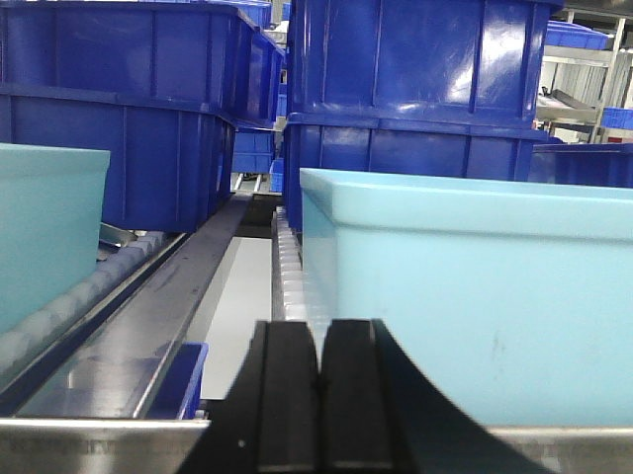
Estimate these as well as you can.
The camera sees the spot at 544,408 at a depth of 27.3 cm.
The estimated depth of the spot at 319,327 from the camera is 31.9 cm.
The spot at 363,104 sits 64.5 cm from the camera.
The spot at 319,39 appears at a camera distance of 63.0 cm.
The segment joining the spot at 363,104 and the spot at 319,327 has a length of 40.0 cm.
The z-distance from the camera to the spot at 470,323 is 25.4 cm.
